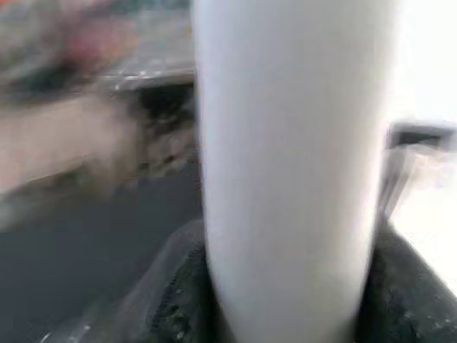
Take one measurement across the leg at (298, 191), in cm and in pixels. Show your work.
True size ~ 3.2 cm
Endpoints: (203, 191), (378, 191)
Size in pixels = 378 - 203 = 175 px
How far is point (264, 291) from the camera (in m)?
0.062
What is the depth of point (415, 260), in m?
0.065
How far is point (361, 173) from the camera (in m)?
0.057
